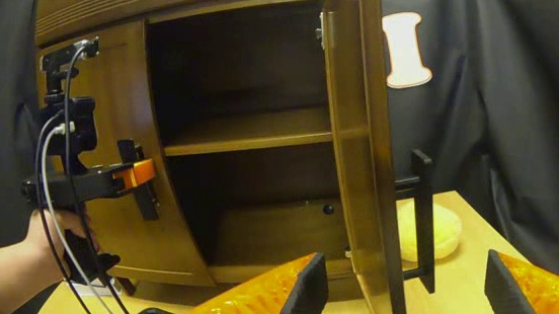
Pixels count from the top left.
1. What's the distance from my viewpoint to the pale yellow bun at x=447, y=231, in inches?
7.9 in
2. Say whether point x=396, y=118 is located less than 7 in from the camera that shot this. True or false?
False
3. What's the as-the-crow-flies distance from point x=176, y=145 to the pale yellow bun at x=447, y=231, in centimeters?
21.9 cm
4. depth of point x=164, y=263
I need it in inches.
11.4 in
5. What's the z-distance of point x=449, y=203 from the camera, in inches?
11.6 in
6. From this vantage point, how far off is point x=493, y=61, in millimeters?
307 mm
